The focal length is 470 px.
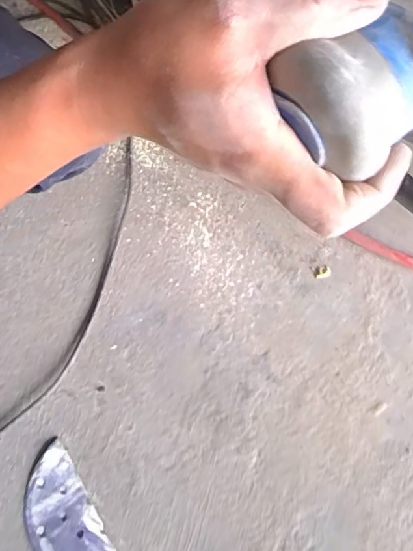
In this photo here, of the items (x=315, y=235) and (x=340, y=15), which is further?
(x=315, y=235)

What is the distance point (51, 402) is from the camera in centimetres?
61.9

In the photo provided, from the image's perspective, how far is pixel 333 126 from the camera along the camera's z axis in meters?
0.160

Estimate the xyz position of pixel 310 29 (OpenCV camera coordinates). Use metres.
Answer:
(0.037, -0.088, 0.152)

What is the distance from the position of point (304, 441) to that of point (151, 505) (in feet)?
0.640

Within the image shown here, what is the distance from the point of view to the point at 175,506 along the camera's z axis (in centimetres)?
61.0

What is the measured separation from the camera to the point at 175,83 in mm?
161

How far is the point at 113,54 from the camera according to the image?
0.561 ft

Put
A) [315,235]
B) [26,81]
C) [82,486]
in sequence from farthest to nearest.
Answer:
[315,235] → [82,486] → [26,81]

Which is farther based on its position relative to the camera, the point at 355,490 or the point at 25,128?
the point at 355,490

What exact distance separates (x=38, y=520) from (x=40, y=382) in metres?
0.142

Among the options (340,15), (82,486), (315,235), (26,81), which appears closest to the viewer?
(340,15)

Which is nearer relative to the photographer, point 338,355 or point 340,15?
point 340,15

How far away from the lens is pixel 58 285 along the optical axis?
643 mm

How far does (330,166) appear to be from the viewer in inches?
7.03

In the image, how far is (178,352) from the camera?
0.646m

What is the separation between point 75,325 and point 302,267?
318 millimetres

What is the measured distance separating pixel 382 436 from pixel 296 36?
59.2cm

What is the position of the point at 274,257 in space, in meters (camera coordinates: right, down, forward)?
(0.096, -0.034, 0.676)

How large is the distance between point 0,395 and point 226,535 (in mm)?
308

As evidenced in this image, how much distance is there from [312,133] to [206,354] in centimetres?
50.2

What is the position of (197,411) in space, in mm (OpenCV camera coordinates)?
(-12, 155, 629)

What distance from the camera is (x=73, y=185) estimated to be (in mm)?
669
